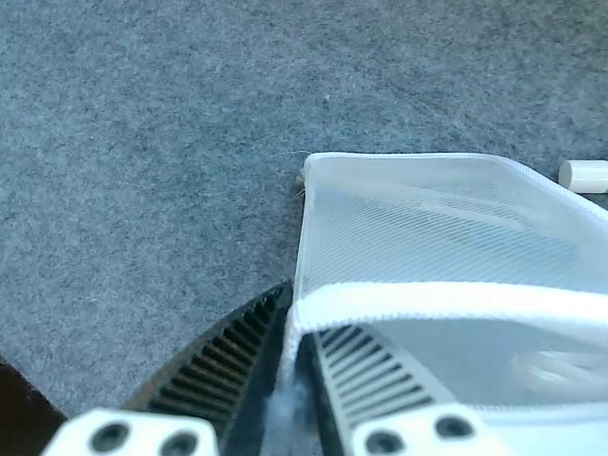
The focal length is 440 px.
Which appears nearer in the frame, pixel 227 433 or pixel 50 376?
pixel 227 433

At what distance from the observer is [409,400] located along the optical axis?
8.4 centimetres

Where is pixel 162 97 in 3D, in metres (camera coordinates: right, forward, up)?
(-0.105, 0.328, 0.098)

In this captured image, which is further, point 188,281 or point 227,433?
point 188,281

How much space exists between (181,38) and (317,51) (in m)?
0.106

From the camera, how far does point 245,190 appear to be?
0.990ft

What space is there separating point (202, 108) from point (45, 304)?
0.569 feet

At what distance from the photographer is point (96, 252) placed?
0.304 metres

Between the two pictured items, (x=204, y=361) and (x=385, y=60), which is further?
(x=385, y=60)

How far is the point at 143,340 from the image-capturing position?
0.936ft

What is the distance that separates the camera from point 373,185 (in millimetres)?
274

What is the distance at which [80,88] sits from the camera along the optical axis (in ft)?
1.108

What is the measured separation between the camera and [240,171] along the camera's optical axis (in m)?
0.306

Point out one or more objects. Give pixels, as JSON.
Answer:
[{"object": "mesh pouch", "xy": [431, 239]}]

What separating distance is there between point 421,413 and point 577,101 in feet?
0.953

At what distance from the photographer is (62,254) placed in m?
0.306

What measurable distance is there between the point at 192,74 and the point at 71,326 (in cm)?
19.7

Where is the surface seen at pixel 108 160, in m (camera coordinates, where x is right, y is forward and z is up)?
(-0.142, 0.319, 0.049)
